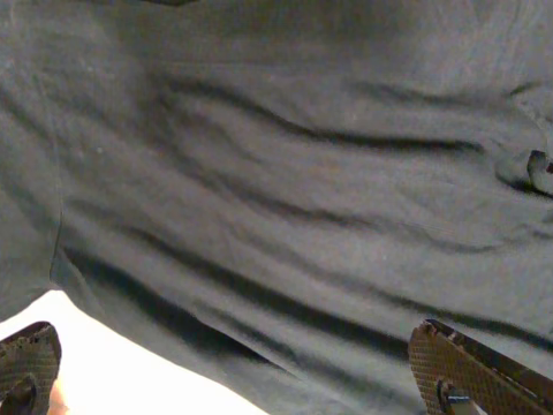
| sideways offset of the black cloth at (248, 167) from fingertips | Right by 0.7 cm. |
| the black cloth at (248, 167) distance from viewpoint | 23.4 cm. |
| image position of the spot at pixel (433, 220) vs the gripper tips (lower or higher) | Higher. |
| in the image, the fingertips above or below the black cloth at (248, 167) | Below. |
